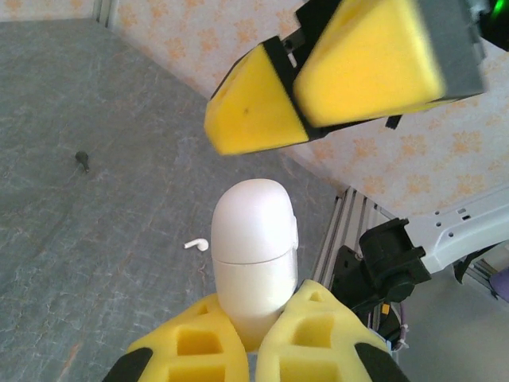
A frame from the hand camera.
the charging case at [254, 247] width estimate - 2 cm
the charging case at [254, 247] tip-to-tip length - 4 cm
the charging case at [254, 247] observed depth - 7 cm
